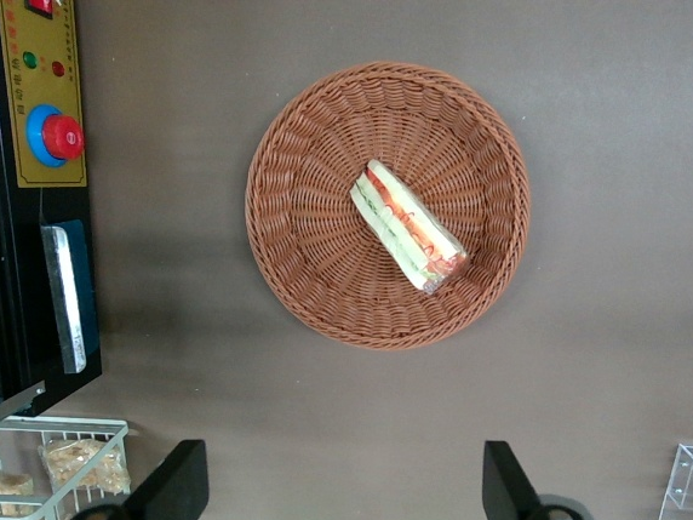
Question: Which of the red button seen at (49, 120) or the sandwich would a wiper moving upward from the image's bottom border reach sooner?
Answer: the sandwich

Question: Which would less easily pass through a narrow gap, the sandwich or the round reddish-brown basket seen at (296, 268)?
Answer: the round reddish-brown basket

Question: For a person facing the camera, which one is on their left, the red button seen at (49, 120) or the sandwich?
Answer: the sandwich

Question: Looking at a see-through print of this image from the printed side, is the sandwich to the left or right of the red button seen at (49, 120)?
Answer: right

Question: If the image were displayed upside down on a monitor, which of the red button seen at (49, 120) or the sandwich would a viewer see further up the screen?
Answer: the sandwich

